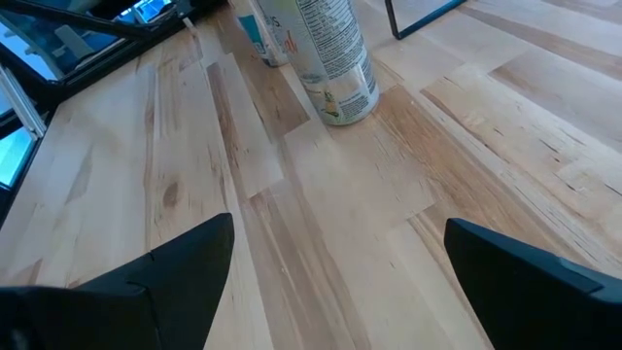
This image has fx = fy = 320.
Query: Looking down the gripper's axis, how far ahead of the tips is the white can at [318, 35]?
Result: 12.9 cm or so.
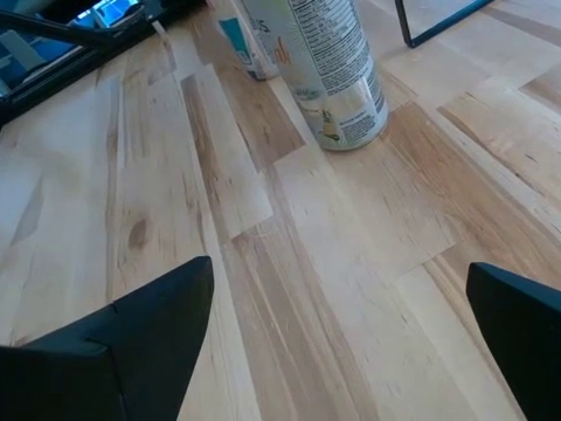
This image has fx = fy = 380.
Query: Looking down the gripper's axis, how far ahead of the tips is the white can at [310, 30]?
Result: 12.6 cm or so.
